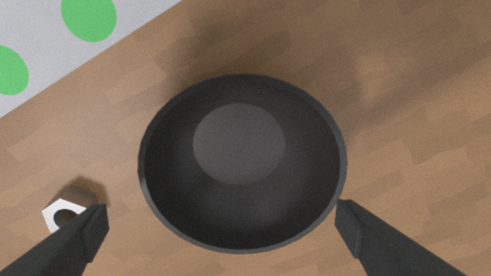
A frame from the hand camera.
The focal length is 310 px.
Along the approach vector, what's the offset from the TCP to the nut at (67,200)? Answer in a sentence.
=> The nut at (67,200) lies ahead of the gripper tips, along the gripper axis, by 37mm.
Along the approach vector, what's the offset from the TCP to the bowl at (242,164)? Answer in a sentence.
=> The bowl at (242,164) lies ahead of the gripper tips, along the gripper axis, by 42mm.
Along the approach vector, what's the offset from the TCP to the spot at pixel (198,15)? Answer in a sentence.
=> The spot at pixel (198,15) lies ahead of the gripper tips, along the gripper axis, by 38mm.
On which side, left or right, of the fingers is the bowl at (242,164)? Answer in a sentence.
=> The bowl at (242,164) is positioned to the gripper's right.
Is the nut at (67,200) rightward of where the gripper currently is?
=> No.
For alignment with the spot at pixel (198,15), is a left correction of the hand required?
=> Yes.
